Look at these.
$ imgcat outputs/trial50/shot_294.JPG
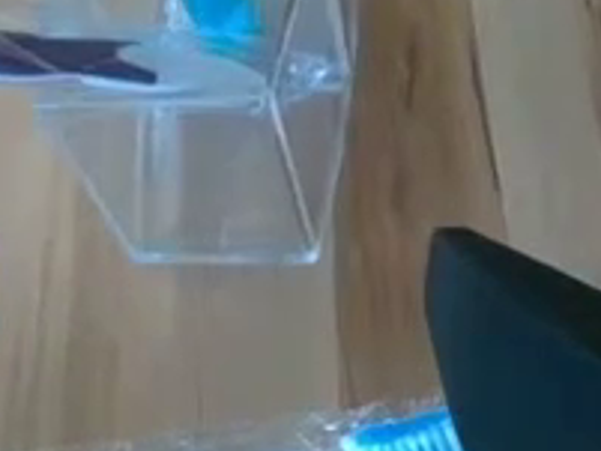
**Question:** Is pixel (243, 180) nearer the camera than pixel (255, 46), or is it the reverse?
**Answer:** Pixel (255, 46).

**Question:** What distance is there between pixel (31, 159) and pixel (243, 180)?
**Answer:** 7.5 cm.

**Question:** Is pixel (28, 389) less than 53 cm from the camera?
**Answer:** Yes.

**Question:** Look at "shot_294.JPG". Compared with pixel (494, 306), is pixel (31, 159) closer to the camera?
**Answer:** No.

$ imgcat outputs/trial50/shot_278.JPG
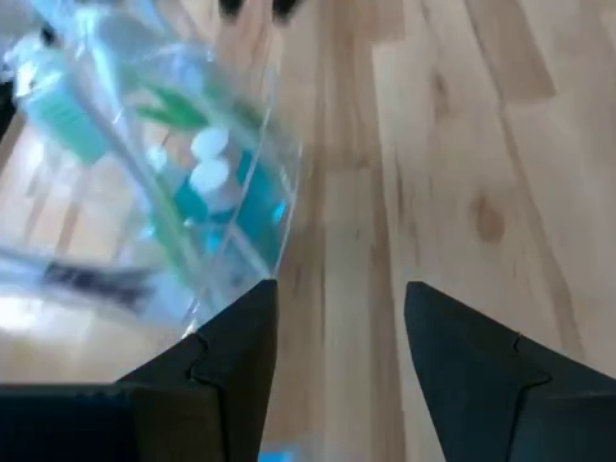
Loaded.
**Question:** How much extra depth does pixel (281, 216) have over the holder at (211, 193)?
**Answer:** 8.4 cm.

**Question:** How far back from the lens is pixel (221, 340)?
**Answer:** 7.3 cm.

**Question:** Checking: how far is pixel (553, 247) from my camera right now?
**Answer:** 26.3 cm.

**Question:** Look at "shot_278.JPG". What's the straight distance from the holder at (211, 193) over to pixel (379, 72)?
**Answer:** 22.9 cm.

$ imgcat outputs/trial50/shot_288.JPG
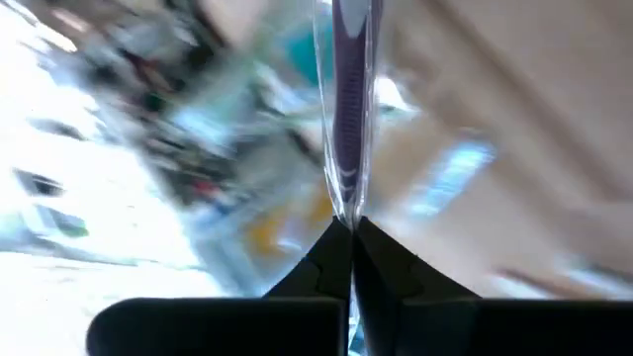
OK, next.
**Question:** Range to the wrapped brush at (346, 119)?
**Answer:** 10.4 cm.

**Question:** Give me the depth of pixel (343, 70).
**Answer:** 10.3 cm.

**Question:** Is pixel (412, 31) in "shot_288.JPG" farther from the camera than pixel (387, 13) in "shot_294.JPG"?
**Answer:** No.

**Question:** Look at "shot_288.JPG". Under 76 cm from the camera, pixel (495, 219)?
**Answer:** Yes.

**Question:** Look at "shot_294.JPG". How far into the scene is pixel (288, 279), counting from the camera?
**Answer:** 28.1 cm.

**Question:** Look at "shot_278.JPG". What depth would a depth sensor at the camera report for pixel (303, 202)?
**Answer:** 32.5 cm.

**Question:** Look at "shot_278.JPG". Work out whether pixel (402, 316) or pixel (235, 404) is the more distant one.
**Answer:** Pixel (402, 316).

